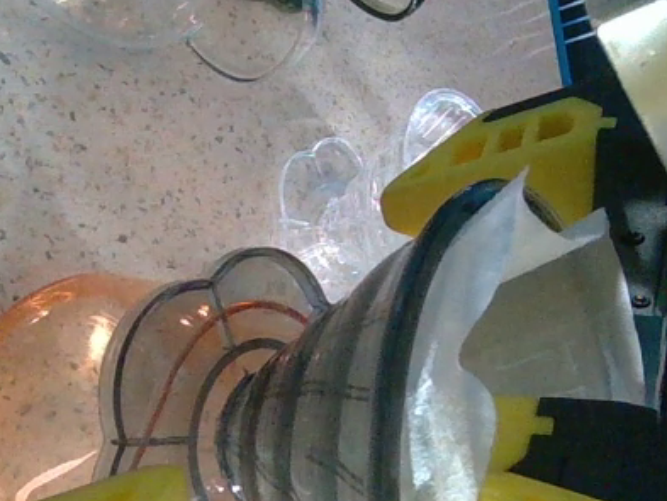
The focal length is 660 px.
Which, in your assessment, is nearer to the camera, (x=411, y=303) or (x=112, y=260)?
(x=411, y=303)

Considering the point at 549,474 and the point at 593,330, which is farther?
the point at 593,330

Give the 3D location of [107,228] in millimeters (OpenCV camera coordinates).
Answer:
(-85, -8, 245)

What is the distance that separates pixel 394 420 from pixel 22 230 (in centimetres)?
18.0

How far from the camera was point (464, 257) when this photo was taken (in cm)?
9.1

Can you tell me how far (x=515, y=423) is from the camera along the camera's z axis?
111 mm

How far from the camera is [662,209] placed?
154mm

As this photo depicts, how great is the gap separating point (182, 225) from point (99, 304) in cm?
5.3

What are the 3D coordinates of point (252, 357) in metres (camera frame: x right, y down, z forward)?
(-0.020, 0.026, 0.163)

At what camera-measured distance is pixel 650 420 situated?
104mm

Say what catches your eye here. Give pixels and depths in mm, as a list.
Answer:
- white coffee filter (520, 296): 127 mm
- dripper (333, 416): 97 mm

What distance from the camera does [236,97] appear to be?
1.011 ft

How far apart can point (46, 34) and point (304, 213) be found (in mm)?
143

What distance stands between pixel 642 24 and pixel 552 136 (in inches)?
3.73

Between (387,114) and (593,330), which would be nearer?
(593,330)

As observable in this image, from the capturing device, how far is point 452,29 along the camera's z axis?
0.495 m

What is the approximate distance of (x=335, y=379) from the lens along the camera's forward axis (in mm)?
100

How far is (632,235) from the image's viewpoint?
0.160m
